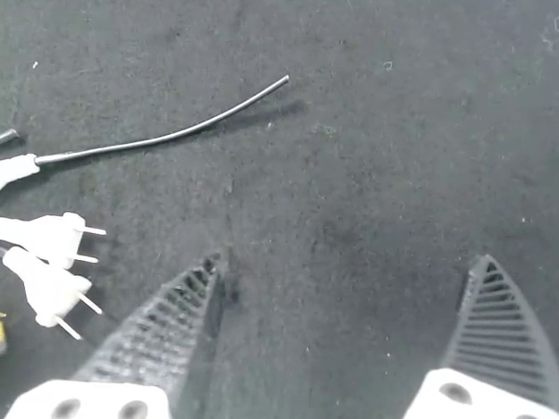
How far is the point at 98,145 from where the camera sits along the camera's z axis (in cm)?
19.9

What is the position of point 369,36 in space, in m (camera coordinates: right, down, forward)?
(0.046, -0.088, 0.207)

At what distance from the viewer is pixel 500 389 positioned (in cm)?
7.8

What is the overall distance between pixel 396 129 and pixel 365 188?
0.034 meters

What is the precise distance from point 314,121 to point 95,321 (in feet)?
0.442

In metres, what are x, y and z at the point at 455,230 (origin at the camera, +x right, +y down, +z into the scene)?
(0.077, 0.009, 0.179)

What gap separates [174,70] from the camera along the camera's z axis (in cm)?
20.8

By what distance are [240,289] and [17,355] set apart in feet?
0.329

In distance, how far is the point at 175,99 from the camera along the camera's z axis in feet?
0.669

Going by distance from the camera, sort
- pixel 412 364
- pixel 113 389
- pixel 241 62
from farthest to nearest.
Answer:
pixel 241 62
pixel 412 364
pixel 113 389

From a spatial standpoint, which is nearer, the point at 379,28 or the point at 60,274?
the point at 60,274

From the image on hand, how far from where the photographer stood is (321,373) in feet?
0.546

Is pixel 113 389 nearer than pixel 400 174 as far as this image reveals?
Yes

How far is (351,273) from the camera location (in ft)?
0.579

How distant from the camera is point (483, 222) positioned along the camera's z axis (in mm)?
179

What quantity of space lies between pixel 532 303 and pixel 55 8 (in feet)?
0.914

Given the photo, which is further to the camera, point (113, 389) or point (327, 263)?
point (327, 263)

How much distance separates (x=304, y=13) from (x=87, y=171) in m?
0.136

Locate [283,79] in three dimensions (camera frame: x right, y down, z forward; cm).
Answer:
(0.2, -6.4, 19.9)

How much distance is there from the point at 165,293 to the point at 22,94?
16.9cm

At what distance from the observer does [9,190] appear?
19.5cm

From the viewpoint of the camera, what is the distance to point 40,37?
21.9 centimetres

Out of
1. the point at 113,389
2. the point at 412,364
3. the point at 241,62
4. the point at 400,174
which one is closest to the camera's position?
the point at 113,389
